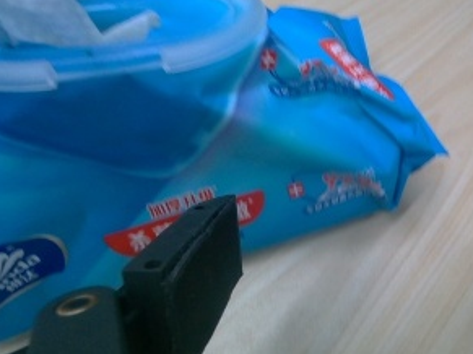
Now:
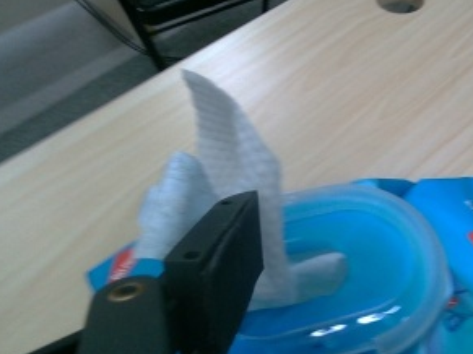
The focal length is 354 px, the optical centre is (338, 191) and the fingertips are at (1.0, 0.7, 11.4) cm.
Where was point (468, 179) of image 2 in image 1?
[339, 20]
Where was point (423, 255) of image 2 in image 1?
[241, 11]
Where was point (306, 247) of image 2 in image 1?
[120, 15]
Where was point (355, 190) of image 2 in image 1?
out of view
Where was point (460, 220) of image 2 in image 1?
[315, 33]
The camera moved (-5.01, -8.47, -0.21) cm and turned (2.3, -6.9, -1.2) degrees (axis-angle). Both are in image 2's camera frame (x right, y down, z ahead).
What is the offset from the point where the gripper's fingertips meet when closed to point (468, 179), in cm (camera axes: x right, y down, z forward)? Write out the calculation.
In image 1: (339, 20)
Lens distortion: small
With the camera's turn undone = (339, 20) rotated by (-2.3, 6.9, 1.2) degrees = (385, 36)
Parallax in y = 36 - 179 = -143 px
Pixels from centre = 36 - 191 = -155 px
Depth = (focal length * move down - pixels from centre * move ahead) / parallax = (354 * (-8.47) - (-155) * (-0.21)) / (-143) = (-2998.38 - 32.55) / (-143) = -3030.93 / (-143) = 21.2 cm
Right of the camera = (x - centre x) * depth / focal length = (468 - 338) * 21.2 / 354 = 7.8 cm
Down from the camera = (y - centre y) * depth / focal length = (179 - 191) * 21.2 / 354 = -0.7 cm
From the fingertips = (right, down, depth) - fingertips = (7.8, -0.7, 21.2) - (1.0, 0.7, 11.4) = (6.8, -1.4, 9.8) cm
Between the fingers? no
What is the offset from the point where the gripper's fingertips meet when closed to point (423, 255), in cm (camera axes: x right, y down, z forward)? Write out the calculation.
In image 1: (241, 11)
Lens distortion: small
With the camera's turn undone = (241, 11) rotated by (-2.3, 6.9, 1.2) degrees = (290, 31)
Parallax in y = 31 - 255 = -224 px
Pixels from centre = 31 - 191 = -160 px
Depth = (focal length * move down - pixels from centre * move ahead) / parallax = (354 * (-8.47) - (-160) * (-0.21)) / (-224) = (-2998.38 - 33.6) / (-224) = -3031.98 / (-224) = 13.5 cm
Right of the camera = (x - centre x) * depth / focal length = (423 - 338) * 13.5 / 354 = 3.2 cm
Down from the camera = (y - centre y) * depth / focal length = (255 - 191) * 13.5 / 354 = 2.4 cm
From the fingertips = (right, down, depth) - fingertips = (3.2, 2.4, 13.5) - (1.0, 0.7, 11.4) = (2.2, 1.7, 2.1) cm
Between the fingers? no
